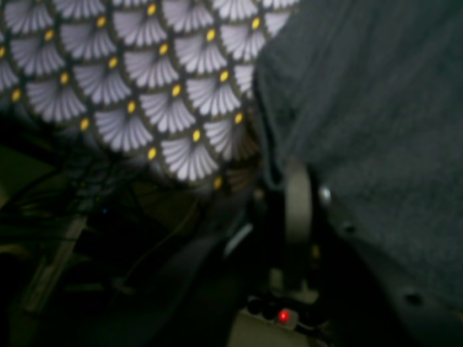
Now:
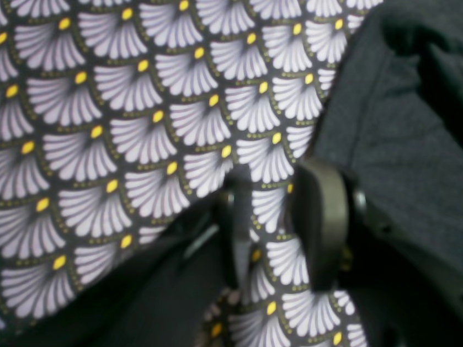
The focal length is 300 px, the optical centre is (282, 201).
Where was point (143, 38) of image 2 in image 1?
out of view
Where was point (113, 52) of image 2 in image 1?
out of view
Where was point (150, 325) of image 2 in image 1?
on the gripper
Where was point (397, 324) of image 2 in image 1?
on the gripper
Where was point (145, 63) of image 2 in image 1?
out of view
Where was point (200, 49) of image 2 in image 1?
out of view
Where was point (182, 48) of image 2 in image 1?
out of view
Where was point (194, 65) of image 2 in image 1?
out of view
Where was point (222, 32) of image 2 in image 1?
out of view
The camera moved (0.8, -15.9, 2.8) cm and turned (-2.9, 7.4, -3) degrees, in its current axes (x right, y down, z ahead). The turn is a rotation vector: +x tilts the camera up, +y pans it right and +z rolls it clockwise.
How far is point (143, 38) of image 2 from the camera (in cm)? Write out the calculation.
In image 1: out of view, so can't triangulate
Depth ≈ 14.7 cm
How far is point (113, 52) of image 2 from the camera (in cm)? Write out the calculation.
In image 1: out of view, so can't triangulate
Depth ≈ 14.4 cm
